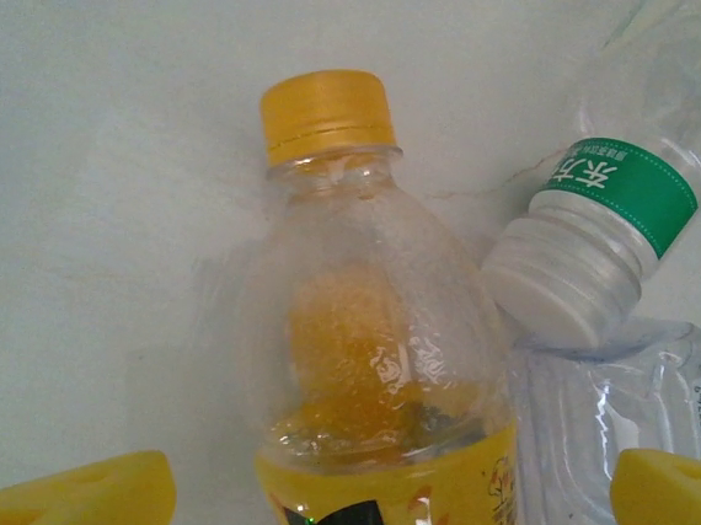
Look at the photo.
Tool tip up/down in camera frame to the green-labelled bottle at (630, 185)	up
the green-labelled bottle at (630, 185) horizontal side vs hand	right
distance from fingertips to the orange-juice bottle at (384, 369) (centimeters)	2.0
